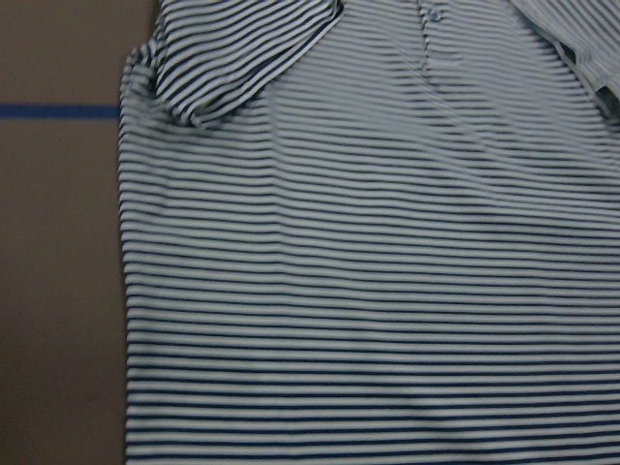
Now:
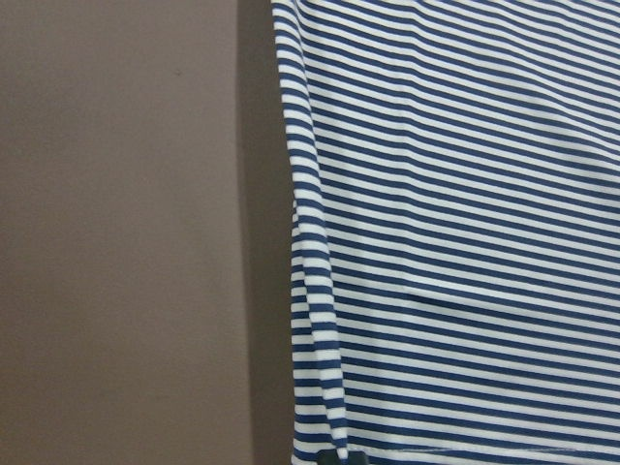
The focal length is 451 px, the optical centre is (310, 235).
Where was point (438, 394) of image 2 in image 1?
out of view
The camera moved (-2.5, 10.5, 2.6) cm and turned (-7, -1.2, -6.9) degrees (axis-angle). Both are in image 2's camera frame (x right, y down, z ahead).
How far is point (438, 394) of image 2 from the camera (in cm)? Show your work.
In image 1: out of view, so can't triangulate
Estimated depth: about 22.2 cm
